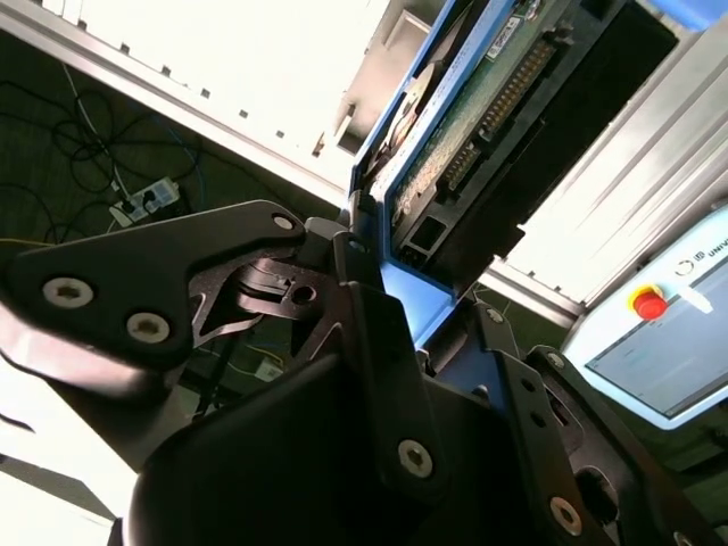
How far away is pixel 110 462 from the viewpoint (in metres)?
0.062

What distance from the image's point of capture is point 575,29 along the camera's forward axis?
0.098 meters

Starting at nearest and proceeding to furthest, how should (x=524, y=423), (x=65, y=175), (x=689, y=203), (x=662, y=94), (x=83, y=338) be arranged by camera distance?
(x=83, y=338) < (x=524, y=423) < (x=662, y=94) < (x=689, y=203) < (x=65, y=175)

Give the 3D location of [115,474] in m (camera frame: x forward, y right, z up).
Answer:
(0.063, -0.035, -0.029)

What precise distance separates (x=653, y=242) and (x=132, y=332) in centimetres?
55.1

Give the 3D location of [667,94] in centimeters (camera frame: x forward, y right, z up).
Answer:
(41.3, 28.3, 16.3)

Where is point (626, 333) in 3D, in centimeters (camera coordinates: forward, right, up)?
(51.5, 30.4, -7.3)

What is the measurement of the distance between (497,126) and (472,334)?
0.054 metres

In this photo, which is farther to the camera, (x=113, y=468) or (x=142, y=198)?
(x=142, y=198)

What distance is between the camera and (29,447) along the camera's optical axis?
7.6 cm

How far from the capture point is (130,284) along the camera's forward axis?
0.073 m

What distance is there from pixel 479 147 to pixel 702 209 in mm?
481

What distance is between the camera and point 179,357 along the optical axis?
68mm

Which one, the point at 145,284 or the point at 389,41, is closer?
the point at 145,284

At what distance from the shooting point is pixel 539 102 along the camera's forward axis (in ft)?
0.346

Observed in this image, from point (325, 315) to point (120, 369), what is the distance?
4.6 cm

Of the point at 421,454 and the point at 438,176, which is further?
the point at 438,176

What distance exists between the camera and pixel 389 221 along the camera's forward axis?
0.142 meters

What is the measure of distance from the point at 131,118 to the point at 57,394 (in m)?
1.432

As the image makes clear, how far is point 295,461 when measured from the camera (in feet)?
0.212

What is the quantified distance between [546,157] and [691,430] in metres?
2.244

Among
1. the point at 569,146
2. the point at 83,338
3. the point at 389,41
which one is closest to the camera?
the point at 83,338

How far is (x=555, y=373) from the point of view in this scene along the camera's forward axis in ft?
0.384
